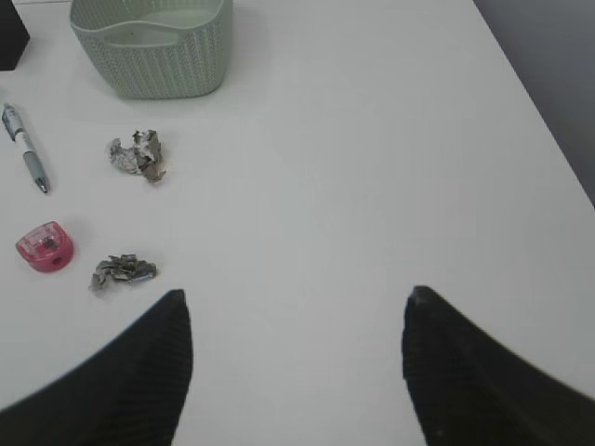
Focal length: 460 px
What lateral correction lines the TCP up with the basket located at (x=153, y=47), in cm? The TCP must translate sideways to align with the basket located at (x=153, y=47), by 12.8 cm to the left.
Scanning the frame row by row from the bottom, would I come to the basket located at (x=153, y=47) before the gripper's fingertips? No.
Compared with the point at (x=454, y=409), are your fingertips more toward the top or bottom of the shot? The fingertips are nearer the top of the shot than the point at (x=454, y=409).
